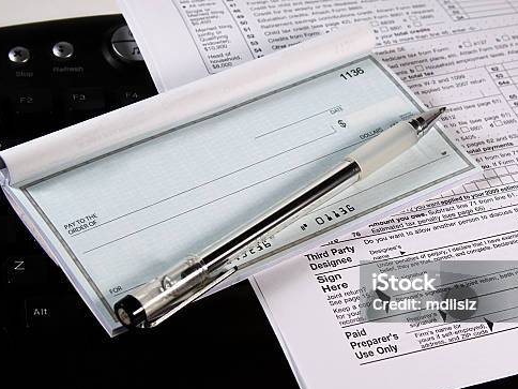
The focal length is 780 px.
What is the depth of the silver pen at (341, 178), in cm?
36.6
